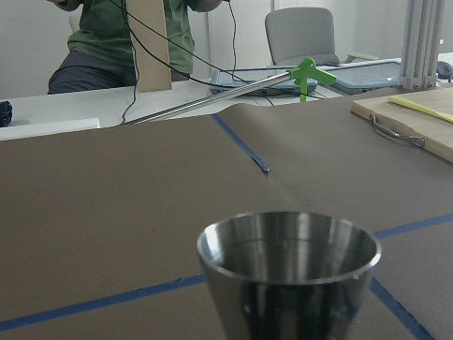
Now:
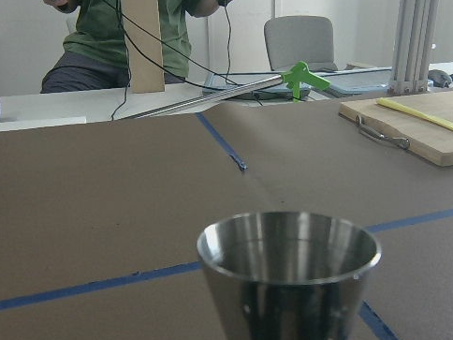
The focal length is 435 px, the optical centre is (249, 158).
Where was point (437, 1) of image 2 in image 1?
out of view
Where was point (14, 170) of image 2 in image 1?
[43, 179]
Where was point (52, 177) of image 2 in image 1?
[82, 184]
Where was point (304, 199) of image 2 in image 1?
[328, 201]
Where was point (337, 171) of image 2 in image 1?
[357, 172]
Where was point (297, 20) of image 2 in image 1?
[297, 12]
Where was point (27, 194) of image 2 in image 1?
[60, 202]
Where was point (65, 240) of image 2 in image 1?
[104, 248]
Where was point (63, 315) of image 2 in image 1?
[115, 322]
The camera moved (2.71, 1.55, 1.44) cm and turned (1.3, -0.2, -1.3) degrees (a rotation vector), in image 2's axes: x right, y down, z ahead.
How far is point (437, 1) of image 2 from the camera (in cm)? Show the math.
Match in image 1: out of view, so can't triangulate
Depth ≈ 73.3 cm
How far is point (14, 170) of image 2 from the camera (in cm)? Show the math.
Match in image 1: (43, 179)
Lens distortion: small
With the camera's turn undone = (43, 179) rotated by (-1.3, 0.2, 1.3) degrees = (44, 184)
Parallax in x = 44 − 14 = 30 px
Pixels from centre = 44 − 249 = -205 px
Depth = (focal length × move right − pixels from centre × move ahead) / parallax = (435 × 2.71 − (-205) × 1.44) / 30 = (1178.85 − (-295.2)) / 30 = 1474.05 / 30 = 49.1 cm
